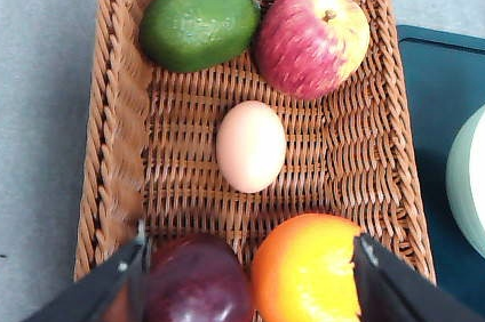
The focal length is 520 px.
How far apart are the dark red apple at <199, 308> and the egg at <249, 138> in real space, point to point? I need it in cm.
10.6 cm

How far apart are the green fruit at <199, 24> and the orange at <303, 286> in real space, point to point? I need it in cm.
16.1 cm

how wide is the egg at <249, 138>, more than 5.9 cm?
no

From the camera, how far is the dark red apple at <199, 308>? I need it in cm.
24.8 cm

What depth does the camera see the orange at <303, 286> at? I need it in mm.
273 mm

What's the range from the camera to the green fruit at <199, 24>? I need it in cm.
31.1 cm

